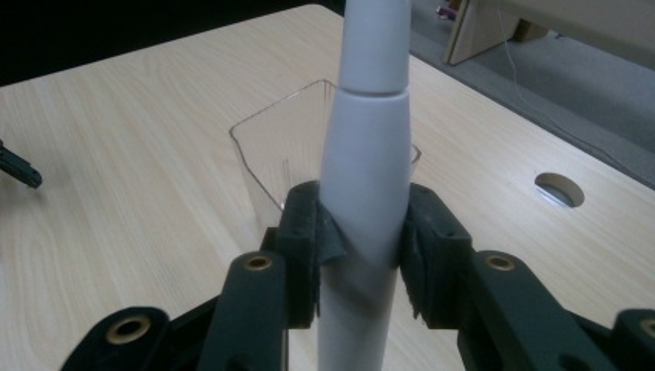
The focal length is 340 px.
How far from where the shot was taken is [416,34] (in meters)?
2.145

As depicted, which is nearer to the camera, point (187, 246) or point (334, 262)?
point (334, 262)

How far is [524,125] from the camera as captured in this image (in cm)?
44.2

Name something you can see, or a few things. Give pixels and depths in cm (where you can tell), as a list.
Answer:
- long white brush-like handle [366, 172]: 8.1 cm
- clear plastic square cup [266, 159]

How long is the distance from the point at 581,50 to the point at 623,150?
933 millimetres

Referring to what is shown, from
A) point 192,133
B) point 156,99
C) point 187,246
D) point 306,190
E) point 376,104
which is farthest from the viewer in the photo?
point 156,99

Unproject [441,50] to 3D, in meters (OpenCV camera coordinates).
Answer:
(0.685, -0.811, 2.010)

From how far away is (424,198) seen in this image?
0.093 m

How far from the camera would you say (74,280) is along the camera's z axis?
277 millimetres

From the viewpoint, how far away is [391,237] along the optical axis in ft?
0.292

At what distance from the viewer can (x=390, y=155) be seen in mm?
80

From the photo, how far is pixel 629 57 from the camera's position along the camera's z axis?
1.296 metres

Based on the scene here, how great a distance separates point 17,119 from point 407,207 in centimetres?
51.6

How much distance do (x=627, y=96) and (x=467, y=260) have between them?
2.346 m

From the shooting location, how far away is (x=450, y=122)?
438mm

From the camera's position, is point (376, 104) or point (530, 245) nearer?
point (376, 104)

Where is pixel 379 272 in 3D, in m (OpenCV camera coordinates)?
(0.014, 0.024, 0.092)

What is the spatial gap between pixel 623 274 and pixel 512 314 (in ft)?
1.145
